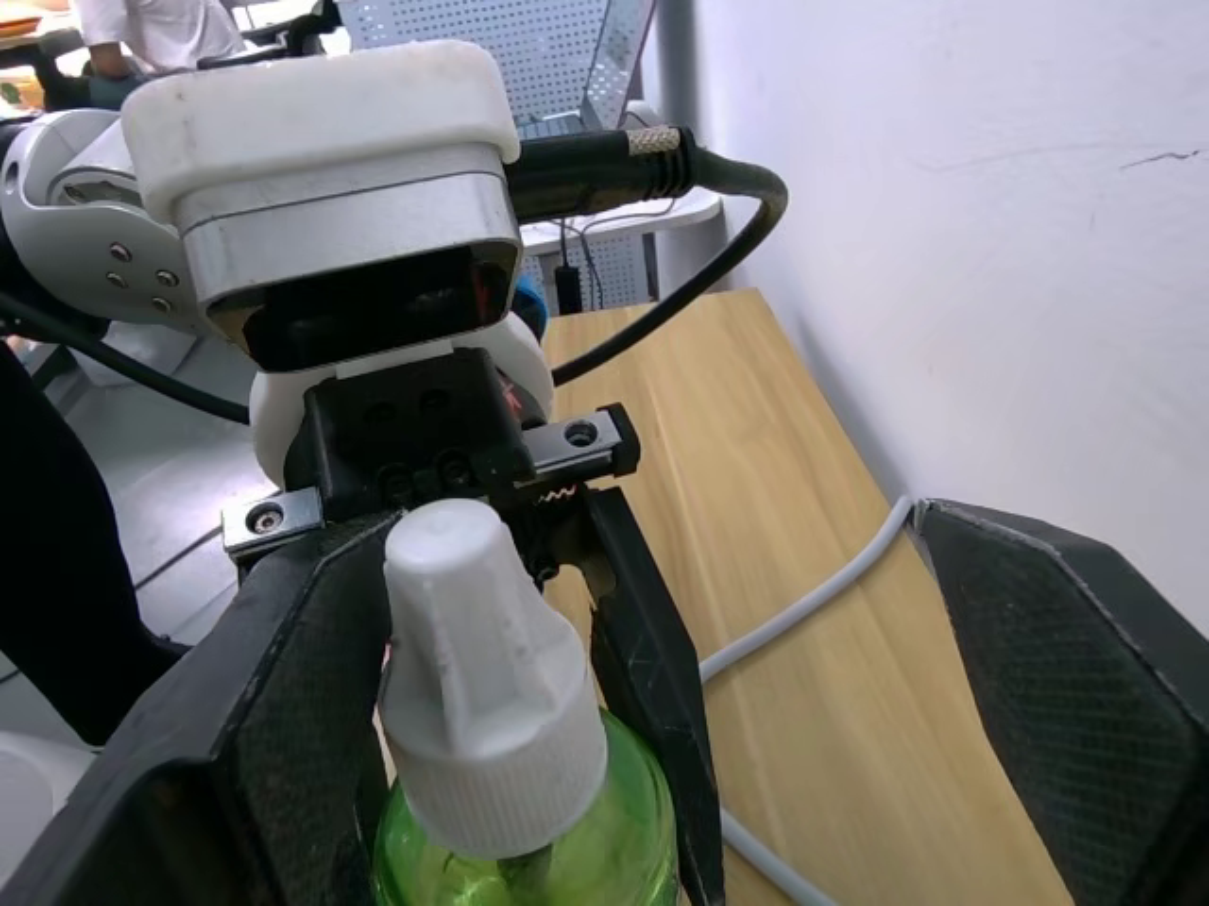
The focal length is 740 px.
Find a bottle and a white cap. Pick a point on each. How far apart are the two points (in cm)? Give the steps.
Bottle: pixel (526, 801), depth: about 8.3 cm
White cap: pixel (493, 727), depth: about 8.1 cm
Offset in the image plane: about 1.0 cm
Depth offset = 8.3 - 8.1 = 0.2 cm
Distance = sqrt(offset in the image plane^2 + depth offset^2) = sqrt(1.0^2 + 0.2^2) = 1.0 cm
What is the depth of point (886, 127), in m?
0.39
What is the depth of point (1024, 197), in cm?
27.3
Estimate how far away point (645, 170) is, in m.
0.12
